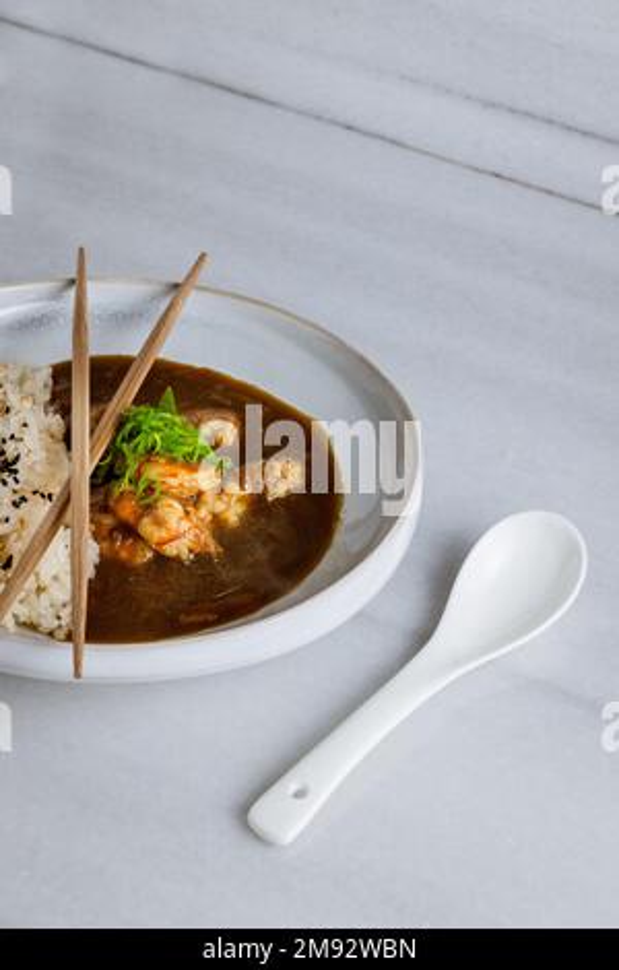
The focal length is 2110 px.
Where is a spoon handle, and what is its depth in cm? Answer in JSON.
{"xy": [343, 752], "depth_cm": 69.6}
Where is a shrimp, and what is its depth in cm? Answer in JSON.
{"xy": [166, 525], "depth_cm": 74.7}
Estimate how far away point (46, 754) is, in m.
0.706
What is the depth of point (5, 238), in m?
0.965
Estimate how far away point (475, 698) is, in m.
0.739
